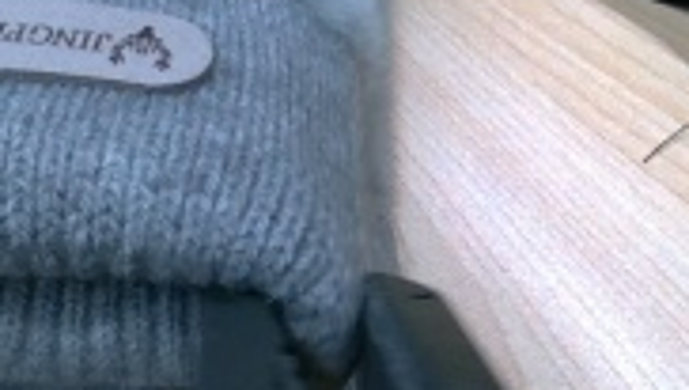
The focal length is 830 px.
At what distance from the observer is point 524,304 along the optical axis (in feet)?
0.547

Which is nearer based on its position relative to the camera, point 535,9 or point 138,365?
point 138,365

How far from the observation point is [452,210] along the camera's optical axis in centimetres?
18.2

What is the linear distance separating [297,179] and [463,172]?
9.8 cm

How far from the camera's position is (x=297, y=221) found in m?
0.091

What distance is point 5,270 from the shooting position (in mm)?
85

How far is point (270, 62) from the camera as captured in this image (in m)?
0.109

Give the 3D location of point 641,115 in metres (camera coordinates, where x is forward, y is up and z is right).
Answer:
(0.192, 0.017, 0.064)

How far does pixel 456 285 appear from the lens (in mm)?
171

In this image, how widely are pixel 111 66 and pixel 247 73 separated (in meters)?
0.017

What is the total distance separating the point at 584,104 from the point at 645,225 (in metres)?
0.034

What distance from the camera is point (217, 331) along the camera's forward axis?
8.4 centimetres

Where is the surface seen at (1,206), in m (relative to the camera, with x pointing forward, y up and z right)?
(0.082, -0.001, -0.035)

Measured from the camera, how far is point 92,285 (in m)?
0.092

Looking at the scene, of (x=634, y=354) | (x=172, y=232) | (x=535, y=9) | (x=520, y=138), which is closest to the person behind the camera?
(x=172, y=232)

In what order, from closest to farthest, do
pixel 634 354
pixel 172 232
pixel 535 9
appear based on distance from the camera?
pixel 172 232 → pixel 634 354 → pixel 535 9

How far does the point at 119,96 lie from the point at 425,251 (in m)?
0.095

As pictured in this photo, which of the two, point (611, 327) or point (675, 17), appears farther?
point (675, 17)

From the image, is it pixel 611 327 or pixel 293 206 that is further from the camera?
pixel 611 327

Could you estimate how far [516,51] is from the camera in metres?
0.206

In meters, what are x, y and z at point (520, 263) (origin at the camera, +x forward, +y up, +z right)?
(0.172, -0.014, 0.035)

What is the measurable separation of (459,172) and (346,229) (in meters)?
0.094

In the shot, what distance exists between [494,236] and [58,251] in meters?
0.111
